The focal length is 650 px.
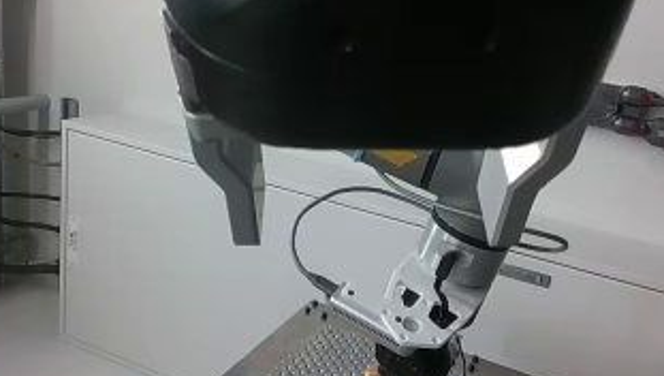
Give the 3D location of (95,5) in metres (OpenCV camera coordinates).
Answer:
(-0.733, -0.565, 2.020)

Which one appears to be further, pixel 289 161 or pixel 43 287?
pixel 43 287

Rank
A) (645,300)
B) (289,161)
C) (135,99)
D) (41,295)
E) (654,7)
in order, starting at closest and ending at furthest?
1. (645,300)
2. (654,7)
3. (289,161)
4. (135,99)
5. (41,295)

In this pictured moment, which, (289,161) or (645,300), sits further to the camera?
(289,161)

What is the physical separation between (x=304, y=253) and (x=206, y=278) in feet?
1.026

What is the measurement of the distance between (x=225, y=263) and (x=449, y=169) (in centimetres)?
123.6

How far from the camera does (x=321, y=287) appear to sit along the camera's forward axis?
21.59 inches

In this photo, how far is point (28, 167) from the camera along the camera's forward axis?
229.0 centimetres

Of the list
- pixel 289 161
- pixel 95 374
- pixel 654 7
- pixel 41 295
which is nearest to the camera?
pixel 654 7

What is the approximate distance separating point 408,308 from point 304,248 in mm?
1072

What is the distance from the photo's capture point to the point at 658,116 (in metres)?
1.471

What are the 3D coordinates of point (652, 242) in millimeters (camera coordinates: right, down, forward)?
(738, 126, 1505)

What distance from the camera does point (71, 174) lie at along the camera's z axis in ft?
6.046

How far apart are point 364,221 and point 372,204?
0.046 m

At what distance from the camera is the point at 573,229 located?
1.554 m

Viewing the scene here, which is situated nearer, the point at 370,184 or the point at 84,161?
the point at 370,184

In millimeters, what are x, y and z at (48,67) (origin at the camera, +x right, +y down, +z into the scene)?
(-939, -399, 2154)

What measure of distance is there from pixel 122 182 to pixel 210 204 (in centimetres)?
28.3

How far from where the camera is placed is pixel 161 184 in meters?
1.719

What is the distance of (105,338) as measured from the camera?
195.4cm

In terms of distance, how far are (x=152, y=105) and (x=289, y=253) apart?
733mm

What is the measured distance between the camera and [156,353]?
74.13 inches

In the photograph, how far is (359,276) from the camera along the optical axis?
155.2 centimetres
